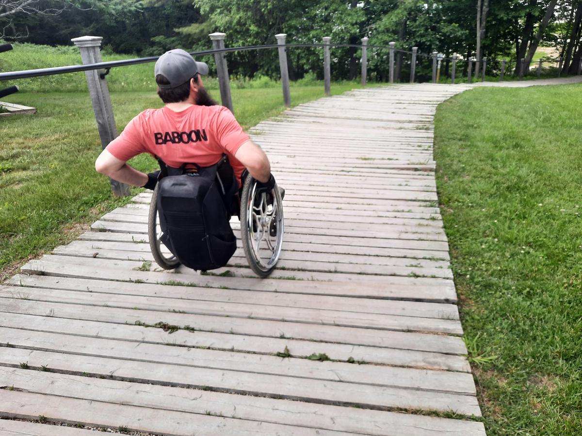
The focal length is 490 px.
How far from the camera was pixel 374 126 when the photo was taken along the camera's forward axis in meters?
7.41

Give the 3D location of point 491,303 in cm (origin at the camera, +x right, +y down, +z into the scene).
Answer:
(114, 49, 278)

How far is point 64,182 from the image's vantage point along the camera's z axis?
485cm

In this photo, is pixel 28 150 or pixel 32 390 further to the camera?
pixel 28 150

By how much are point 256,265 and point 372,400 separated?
3.70ft

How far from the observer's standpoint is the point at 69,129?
7.79m

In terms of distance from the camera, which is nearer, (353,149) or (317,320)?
(317,320)

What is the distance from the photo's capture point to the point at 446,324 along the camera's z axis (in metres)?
2.60

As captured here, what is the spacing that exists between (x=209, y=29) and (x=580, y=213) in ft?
78.0

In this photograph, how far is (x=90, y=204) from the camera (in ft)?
14.3

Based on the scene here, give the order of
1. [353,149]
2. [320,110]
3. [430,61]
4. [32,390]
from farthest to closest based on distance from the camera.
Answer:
[430,61]
[320,110]
[353,149]
[32,390]

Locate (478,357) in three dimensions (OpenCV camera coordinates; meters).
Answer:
(0.90, 0.67, 2.34)

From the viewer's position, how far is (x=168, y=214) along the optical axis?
2.56 meters

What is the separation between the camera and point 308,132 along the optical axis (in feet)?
22.5

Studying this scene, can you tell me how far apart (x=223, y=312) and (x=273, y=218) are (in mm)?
878

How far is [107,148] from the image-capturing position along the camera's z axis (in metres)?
2.65

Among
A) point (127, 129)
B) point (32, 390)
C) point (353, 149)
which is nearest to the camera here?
point (32, 390)

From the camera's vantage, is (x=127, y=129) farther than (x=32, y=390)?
Yes

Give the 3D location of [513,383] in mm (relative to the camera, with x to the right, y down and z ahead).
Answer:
(1000, 747, 2191)

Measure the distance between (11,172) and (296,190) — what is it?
3304mm

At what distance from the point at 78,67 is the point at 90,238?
4.22 feet

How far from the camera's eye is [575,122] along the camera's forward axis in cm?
715

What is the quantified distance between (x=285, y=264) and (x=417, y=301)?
91 centimetres
